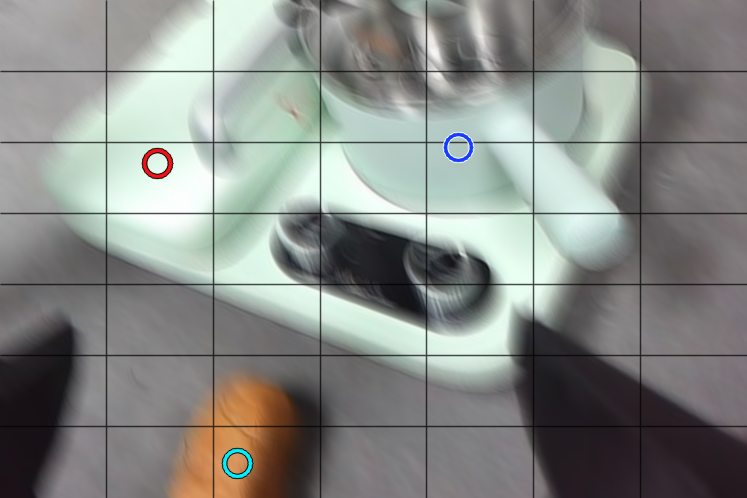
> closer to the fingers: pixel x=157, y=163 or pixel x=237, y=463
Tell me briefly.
Looks like pixel x=237, y=463.
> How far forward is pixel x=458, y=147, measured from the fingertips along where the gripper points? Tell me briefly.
0.254 m.
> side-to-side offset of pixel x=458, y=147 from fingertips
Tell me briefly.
Roughly 0.086 m right.
